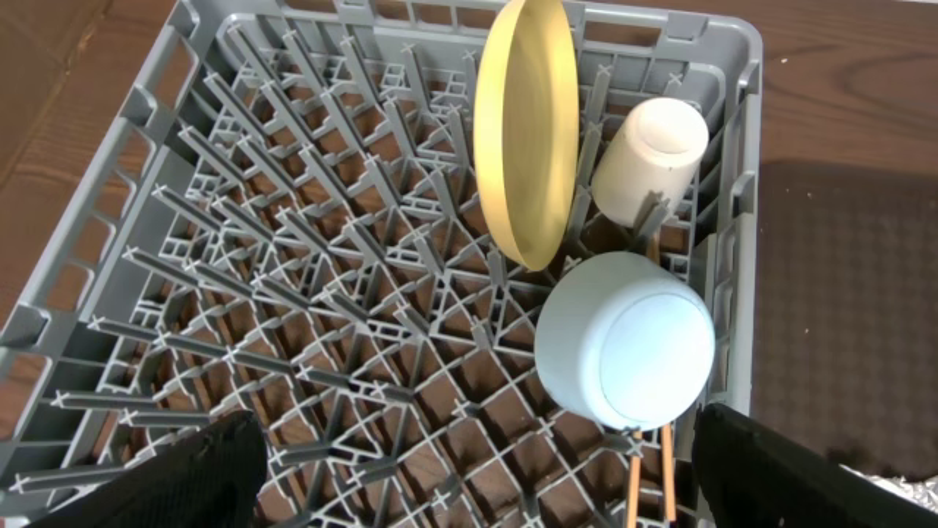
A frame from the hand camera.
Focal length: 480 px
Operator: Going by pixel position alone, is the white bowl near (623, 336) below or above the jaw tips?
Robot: Above.
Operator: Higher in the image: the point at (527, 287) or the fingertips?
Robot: The point at (527, 287).
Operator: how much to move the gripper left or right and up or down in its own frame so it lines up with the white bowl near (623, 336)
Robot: Right by 89 mm / down by 88 mm.
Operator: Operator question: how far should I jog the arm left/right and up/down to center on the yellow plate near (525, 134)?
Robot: Right by 39 mm / up by 3 mm.
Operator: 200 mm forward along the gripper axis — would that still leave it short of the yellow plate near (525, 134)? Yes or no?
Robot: Yes.
